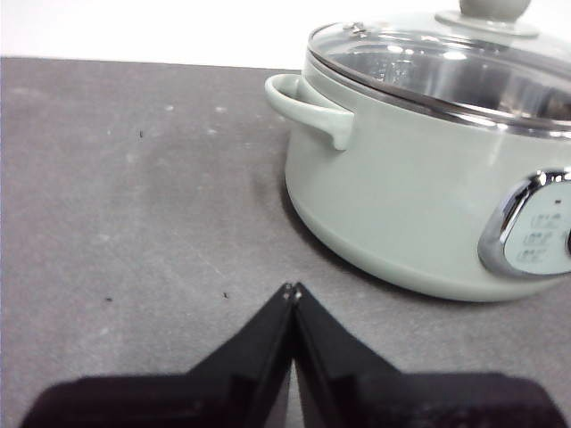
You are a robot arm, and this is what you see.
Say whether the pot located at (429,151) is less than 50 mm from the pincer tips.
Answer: No.
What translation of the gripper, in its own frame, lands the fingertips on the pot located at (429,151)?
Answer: Right: 73 mm, up: 28 mm, forward: 99 mm.
